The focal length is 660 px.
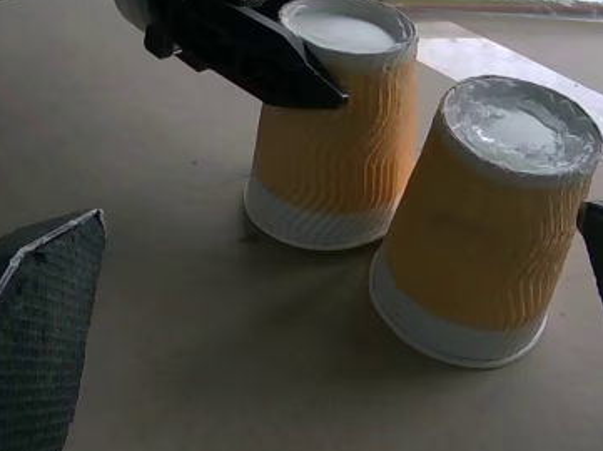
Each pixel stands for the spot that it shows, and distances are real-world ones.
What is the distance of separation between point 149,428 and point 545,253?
0.464 ft

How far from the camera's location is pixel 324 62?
0.753 ft

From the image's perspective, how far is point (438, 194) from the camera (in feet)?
0.73

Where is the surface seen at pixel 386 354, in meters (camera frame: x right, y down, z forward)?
(0.030, 0.046, 0.245)

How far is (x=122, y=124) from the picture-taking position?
319 millimetres

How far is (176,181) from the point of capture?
0.30 meters

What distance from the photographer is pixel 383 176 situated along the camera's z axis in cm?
26.2

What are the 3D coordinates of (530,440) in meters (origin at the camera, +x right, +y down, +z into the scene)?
(0.074, 0.069, 0.225)

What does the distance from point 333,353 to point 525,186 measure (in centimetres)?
9.1

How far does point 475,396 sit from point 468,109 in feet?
0.32

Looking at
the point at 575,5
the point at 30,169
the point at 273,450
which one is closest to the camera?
the point at 273,450

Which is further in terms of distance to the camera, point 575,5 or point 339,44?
point 575,5

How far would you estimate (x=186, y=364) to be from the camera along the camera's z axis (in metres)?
0.24

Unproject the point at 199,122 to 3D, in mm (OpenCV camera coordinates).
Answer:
(-52, -52, 328)

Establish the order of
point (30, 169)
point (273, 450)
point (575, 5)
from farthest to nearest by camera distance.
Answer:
point (575, 5) > point (30, 169) > point (273, 450)

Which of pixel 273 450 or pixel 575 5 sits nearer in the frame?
pixel 273 450

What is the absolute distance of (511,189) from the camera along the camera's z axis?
8.08 inches

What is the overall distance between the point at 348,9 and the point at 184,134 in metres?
0.11

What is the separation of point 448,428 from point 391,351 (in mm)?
33

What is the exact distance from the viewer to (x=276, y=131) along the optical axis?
0.26 m

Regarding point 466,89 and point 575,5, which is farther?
point 575,5

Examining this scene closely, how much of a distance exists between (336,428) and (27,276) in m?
0.17

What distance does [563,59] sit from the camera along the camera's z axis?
401 millimetres
